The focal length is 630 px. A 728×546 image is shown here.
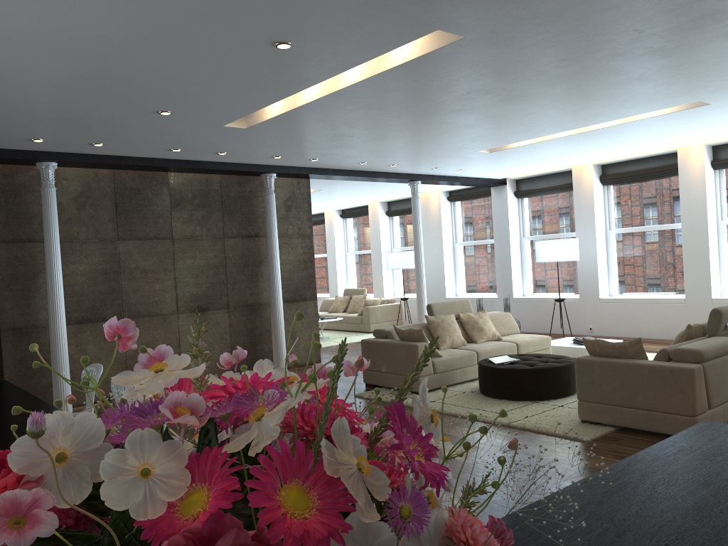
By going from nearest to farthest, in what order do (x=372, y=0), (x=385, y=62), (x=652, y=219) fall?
(x=372, y=0), (x=385, y=62), (x=652, y=219)

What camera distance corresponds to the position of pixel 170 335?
27.5 feet

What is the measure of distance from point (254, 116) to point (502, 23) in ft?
10.2

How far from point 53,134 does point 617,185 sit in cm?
879

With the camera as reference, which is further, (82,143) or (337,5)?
(82,143)

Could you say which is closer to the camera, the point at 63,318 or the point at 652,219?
the point at 63,318

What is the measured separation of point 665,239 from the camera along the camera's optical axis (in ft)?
34.0

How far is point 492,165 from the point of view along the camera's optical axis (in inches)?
405

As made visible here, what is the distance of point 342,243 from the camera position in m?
16.9

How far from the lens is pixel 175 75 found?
4682 millimetres

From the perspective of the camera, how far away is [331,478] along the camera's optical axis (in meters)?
0.41

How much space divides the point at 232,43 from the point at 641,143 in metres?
6.90

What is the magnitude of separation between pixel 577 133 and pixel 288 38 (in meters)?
5.05

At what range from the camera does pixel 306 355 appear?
9.75m

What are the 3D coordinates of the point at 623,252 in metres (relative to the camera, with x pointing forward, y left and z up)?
(10.92, -4.50, 0.35)

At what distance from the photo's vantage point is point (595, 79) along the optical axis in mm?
5502

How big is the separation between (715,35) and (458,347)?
456 centimetres

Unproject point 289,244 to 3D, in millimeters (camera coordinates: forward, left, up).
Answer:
(9612, 1133, 439)

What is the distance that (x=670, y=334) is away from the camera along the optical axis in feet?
33.0

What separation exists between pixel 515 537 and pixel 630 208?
10559 mm

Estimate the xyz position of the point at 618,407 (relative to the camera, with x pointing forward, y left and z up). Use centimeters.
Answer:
(521, -211, -111)

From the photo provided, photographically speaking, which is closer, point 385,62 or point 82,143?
point 385,62

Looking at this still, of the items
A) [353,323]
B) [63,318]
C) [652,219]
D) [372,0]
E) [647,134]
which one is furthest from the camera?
[353,323]
